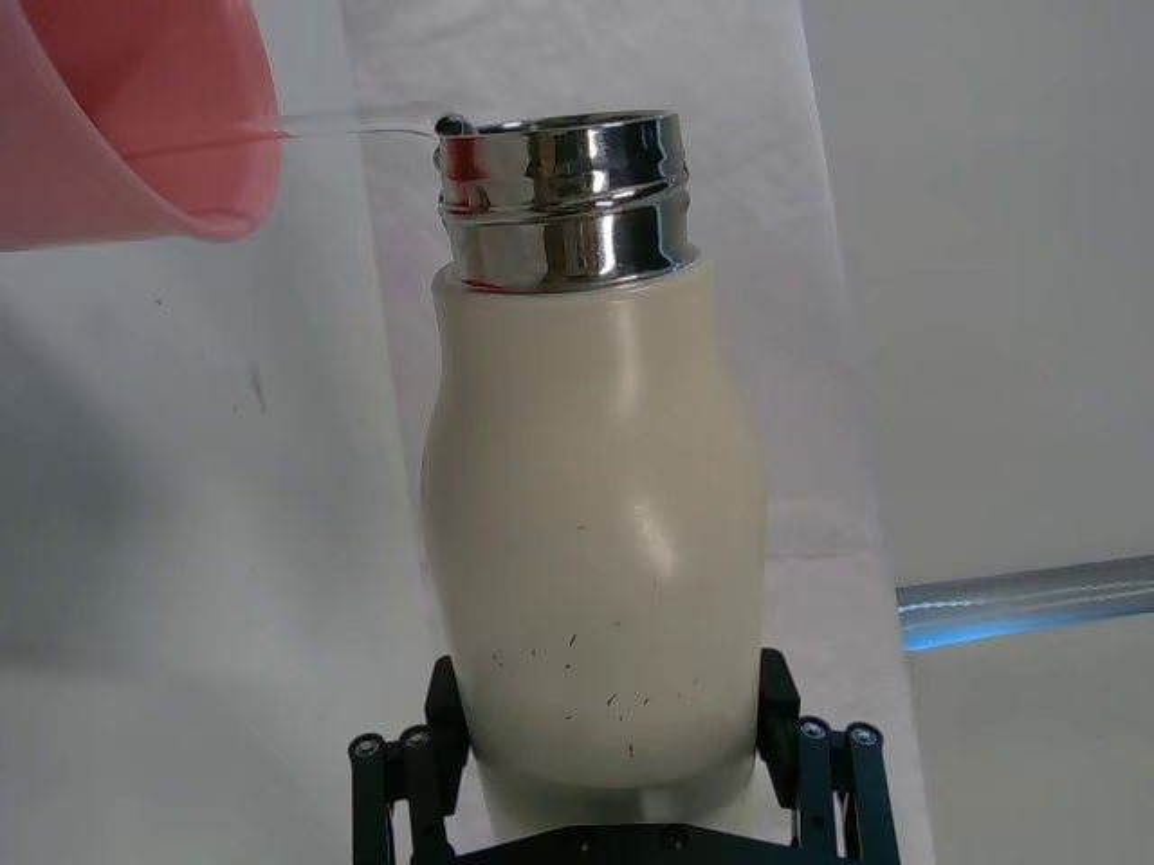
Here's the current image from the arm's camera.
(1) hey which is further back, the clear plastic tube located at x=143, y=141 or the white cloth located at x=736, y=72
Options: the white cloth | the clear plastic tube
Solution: the white cloth
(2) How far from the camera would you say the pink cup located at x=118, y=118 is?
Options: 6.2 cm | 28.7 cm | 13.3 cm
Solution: 13.3 cm
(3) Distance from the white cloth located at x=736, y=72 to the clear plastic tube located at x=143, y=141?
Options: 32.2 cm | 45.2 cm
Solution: 45.2 cm
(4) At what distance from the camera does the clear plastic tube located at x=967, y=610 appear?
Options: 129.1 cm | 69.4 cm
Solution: 69.4 cm
